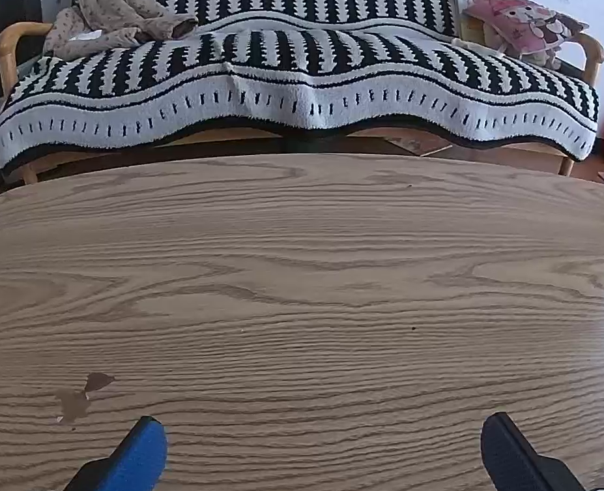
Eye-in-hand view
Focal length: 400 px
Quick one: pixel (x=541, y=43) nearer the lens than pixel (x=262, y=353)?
No
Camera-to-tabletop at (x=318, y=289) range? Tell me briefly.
Roughly 0.271 meters.
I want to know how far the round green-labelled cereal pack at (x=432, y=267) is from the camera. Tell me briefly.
I can't spot any round green-labelled cereal pack.
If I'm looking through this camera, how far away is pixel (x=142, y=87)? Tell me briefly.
About 0.796 meters from the camera.
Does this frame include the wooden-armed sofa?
Yes
